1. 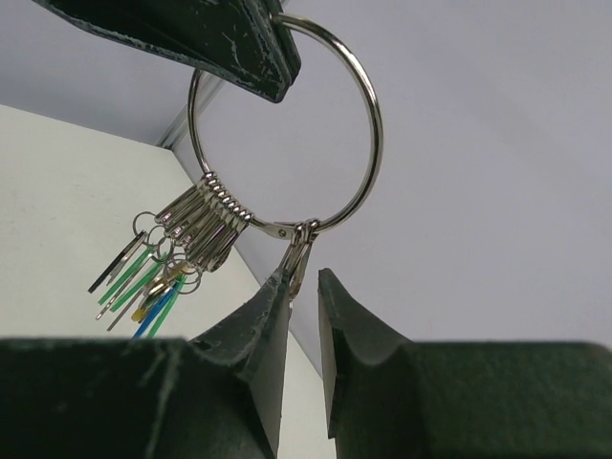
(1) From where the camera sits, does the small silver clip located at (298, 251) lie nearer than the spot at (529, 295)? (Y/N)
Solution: Y
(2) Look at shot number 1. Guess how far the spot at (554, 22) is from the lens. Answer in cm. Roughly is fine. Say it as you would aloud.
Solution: Fifty-six centimetres
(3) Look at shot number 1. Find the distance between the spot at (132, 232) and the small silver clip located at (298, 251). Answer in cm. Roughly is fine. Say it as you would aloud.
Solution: Fifty-three centimetres
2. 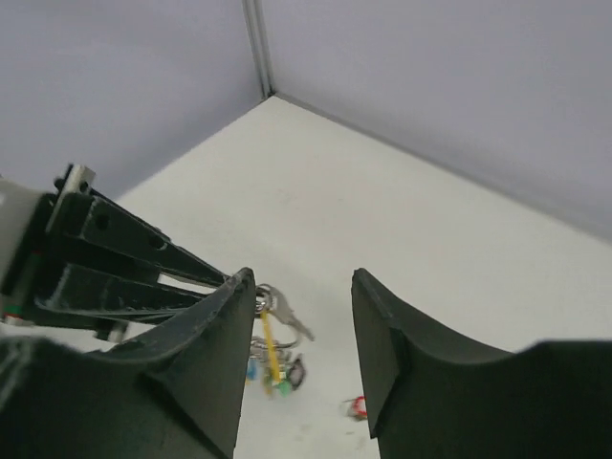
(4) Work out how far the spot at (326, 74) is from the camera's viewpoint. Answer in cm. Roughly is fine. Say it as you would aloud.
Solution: Eighty centimetres
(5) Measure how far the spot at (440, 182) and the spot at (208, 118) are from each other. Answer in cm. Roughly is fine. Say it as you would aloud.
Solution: Fifty-four centimetres
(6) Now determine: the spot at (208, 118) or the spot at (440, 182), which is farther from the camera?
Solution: The spot at (208, 118)
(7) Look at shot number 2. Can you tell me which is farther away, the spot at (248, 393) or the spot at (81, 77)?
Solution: The spot at (81, 77)
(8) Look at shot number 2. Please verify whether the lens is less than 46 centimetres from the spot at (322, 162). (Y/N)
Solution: N
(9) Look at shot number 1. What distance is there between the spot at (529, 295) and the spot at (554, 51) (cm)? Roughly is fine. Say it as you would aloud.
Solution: Thirty-seven centimetres
